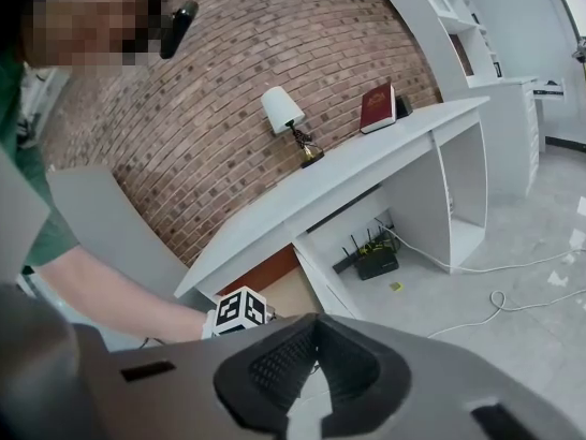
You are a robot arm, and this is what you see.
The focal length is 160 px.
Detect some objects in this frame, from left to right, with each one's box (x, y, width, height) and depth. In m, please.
1. white desk: [175, 98, 313, 221]; 0.485 m
2. white table lamp: [261, 87, 63, 80]; 0.579 m
3. red book: [361, 83, 36, 51]; 0.542 m

